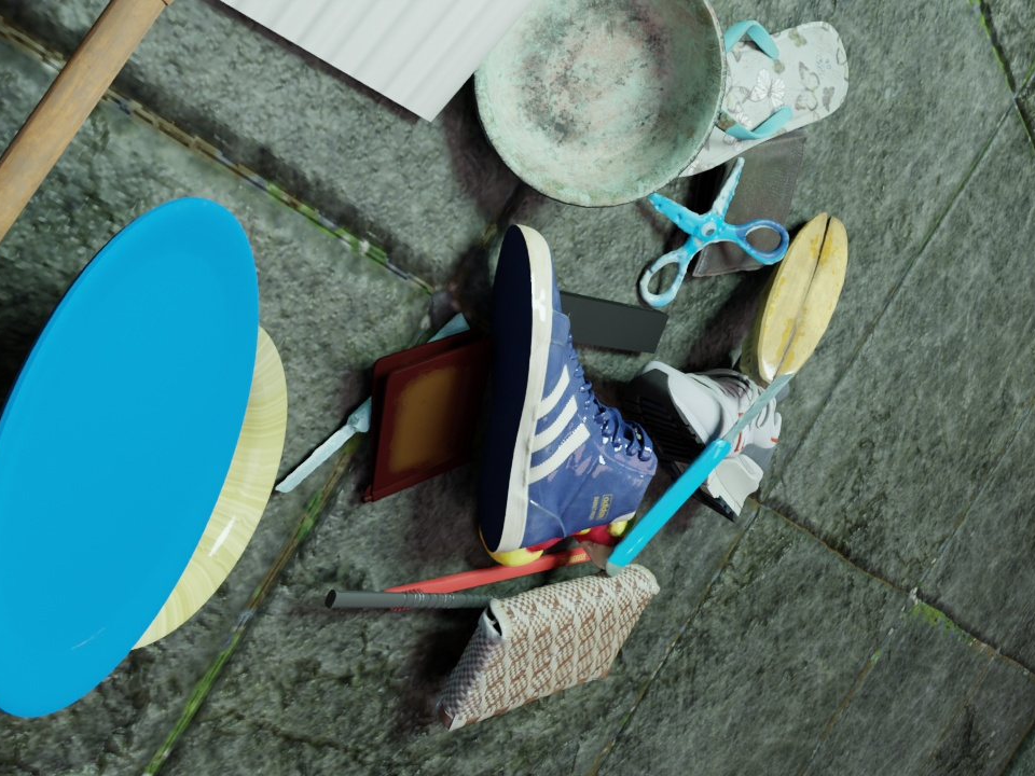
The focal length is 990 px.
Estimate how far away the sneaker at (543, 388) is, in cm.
68.5
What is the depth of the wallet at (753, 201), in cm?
79.9
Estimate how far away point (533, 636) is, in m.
0.79
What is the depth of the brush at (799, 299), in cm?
83.4
